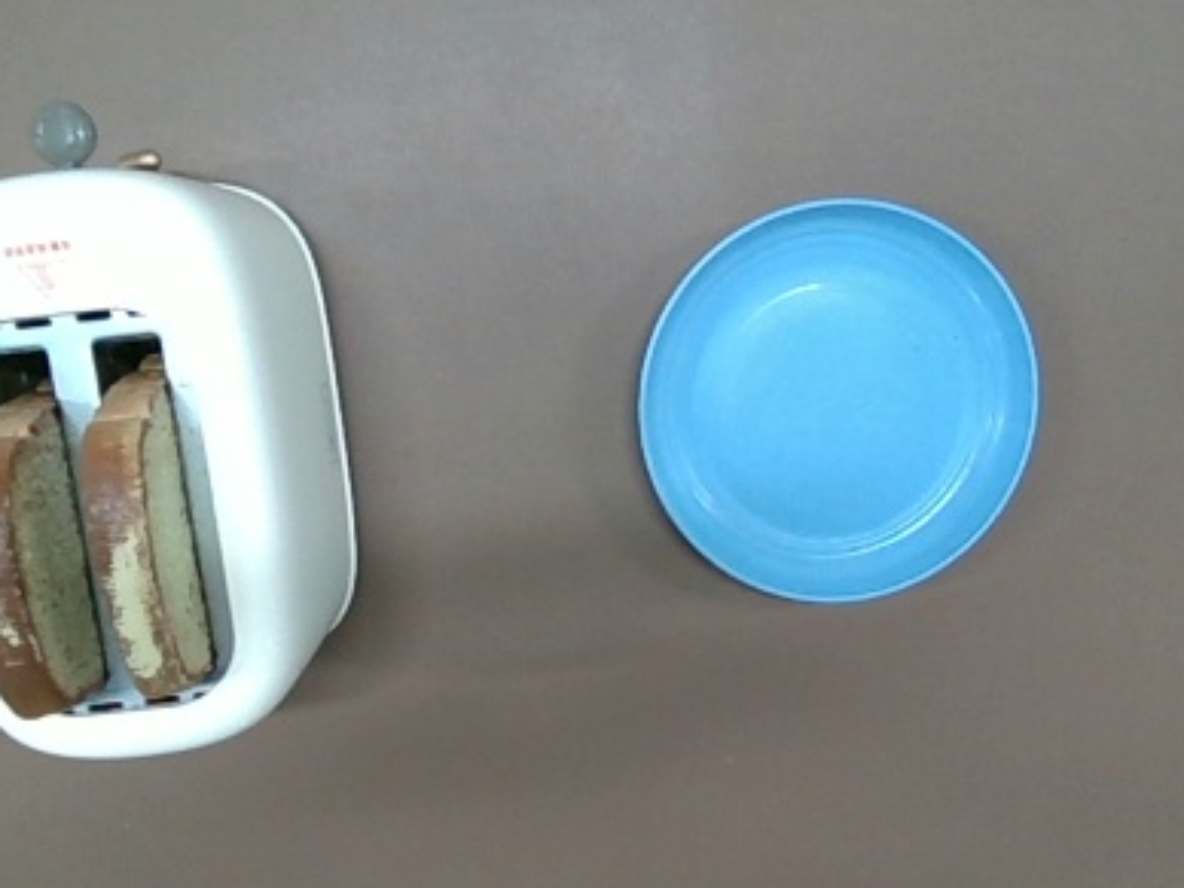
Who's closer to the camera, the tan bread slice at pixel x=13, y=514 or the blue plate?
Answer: tan bread slice
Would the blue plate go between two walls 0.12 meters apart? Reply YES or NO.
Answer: NO
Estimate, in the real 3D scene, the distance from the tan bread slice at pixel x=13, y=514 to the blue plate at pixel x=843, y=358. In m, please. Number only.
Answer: 0.39
